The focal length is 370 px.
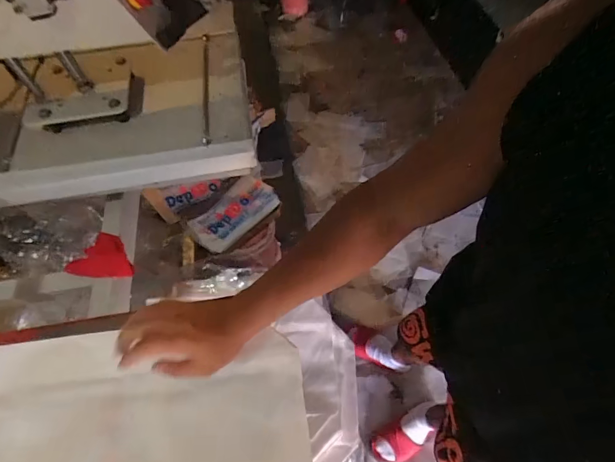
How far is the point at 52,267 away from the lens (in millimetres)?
866

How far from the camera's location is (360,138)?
2.082 m

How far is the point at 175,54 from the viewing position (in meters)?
0.835

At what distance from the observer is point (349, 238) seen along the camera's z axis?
0.453 meters

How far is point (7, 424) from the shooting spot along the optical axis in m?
0.479

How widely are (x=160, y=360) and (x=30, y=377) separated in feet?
0.735

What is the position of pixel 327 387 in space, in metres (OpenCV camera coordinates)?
(0.047, 0.371, 0.874)

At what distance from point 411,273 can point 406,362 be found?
384mm

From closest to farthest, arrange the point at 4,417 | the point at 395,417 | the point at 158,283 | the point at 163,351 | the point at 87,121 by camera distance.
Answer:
the point at 163,351 < the point at 4,417 < the point at 87,121 < the point at 158,283 < the point at 395,417

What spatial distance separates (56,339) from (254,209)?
66.4cm

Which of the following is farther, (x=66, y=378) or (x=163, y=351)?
(x=66, y=378)

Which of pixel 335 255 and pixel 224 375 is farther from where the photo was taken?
pixel 224 375

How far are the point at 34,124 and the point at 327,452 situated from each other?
0.883 meters

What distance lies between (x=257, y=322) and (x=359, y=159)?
64.77 inches

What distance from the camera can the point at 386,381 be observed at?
1366 mm

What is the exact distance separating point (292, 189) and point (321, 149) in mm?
331

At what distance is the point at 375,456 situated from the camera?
3.977ft

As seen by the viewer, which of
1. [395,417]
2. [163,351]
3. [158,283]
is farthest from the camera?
[395,417]

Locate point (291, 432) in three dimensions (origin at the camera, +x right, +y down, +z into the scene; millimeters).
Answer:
(-21, 263, 483)

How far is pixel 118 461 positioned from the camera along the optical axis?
0.462 meters

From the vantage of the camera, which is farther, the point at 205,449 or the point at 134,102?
the point at 134,102

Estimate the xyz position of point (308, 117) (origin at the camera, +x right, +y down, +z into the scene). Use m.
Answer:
(0.004, -0.630, 2.054)

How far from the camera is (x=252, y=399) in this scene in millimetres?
506
